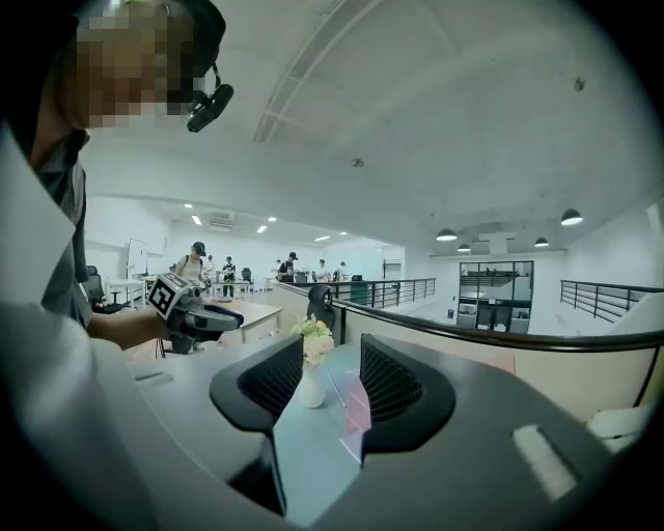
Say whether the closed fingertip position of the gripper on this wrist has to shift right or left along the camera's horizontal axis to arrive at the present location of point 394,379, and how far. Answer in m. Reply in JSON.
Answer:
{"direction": "right", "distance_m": 0.040}

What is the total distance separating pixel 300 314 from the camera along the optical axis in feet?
5.311

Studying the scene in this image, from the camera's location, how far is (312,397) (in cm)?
45.2

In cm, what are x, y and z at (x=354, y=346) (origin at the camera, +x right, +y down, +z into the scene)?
(14.4, 62.7, 101.5)

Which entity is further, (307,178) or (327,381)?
(307,178)

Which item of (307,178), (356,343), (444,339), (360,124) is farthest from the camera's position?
(307,178)

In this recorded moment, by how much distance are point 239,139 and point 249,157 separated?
1.276ft

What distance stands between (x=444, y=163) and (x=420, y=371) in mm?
3840

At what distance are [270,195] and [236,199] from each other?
57.2cm

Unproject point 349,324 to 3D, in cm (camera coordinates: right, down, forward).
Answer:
(11.3, 48.8, 110.6)

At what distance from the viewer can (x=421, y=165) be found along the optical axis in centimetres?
271.2

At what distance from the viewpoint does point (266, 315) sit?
1583 millimetres

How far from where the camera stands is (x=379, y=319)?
3.009 ft

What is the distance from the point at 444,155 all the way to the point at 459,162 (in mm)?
396

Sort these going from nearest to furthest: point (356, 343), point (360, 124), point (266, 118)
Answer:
point (356, 343)
point (266, 118)
point (360, 124)

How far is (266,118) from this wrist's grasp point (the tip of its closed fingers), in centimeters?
281.6

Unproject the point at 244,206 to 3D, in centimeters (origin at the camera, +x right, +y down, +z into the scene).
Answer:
(-143.2, -82.6, 223.0)

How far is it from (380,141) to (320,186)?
1.415 meters

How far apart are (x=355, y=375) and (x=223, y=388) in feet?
2.817

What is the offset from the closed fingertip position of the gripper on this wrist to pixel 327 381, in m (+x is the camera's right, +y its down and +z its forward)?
(-0.025, 0.542, 0.535)

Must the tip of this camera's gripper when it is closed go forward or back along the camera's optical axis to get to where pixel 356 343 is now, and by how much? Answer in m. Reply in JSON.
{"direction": "forward", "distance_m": 0.923}

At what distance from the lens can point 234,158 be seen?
2046 mm

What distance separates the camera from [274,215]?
2532 mm

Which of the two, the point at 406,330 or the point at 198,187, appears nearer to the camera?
the point at 406,330

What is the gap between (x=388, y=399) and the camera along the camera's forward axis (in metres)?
0.070

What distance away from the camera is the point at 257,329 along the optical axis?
139.9cm

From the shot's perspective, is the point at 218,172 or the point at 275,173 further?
the point at 275,173
